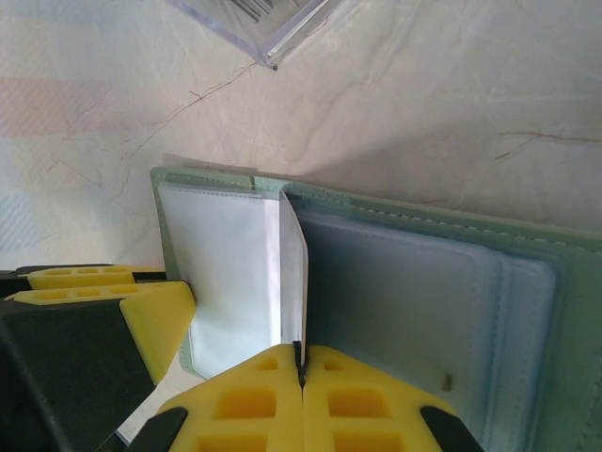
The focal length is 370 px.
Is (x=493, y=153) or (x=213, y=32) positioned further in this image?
(x=213, y=32)

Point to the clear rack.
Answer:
(254, 19)

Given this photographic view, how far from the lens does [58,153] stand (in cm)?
24.7

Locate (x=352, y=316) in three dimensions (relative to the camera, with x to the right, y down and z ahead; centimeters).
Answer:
(1.6, 2.6, 10.9)

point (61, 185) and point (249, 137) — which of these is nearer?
point (249, 137)

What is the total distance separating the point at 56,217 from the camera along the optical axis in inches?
11.14

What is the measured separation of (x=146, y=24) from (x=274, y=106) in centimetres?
7.6

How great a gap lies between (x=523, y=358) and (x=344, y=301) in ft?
0.152

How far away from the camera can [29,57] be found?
23.7 centimetres

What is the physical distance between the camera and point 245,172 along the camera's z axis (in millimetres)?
131

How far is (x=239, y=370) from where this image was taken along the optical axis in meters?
0.076

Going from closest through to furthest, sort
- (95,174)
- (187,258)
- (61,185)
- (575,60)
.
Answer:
(575,60) < (187,258) < (95,174) < (61,185)

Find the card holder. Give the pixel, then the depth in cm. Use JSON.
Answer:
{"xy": [414, 282], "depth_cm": 9.4}

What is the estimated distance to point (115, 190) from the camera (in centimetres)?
20.4

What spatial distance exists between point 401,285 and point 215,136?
86 millimetres

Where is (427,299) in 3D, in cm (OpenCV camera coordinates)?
(3.3, 1.8, 9.2)

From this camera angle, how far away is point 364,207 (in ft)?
0.335

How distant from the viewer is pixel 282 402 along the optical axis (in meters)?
0.065
